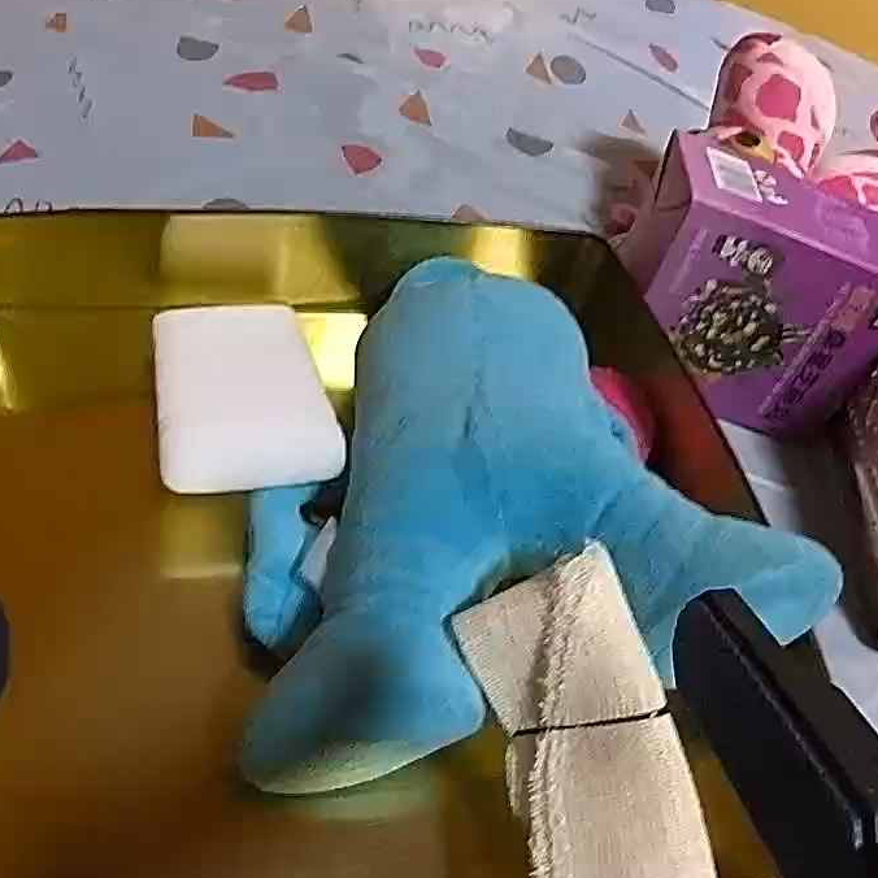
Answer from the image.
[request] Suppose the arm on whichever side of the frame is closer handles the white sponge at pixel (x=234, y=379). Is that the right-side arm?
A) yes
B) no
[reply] B
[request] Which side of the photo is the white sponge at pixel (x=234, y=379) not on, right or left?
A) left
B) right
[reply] B
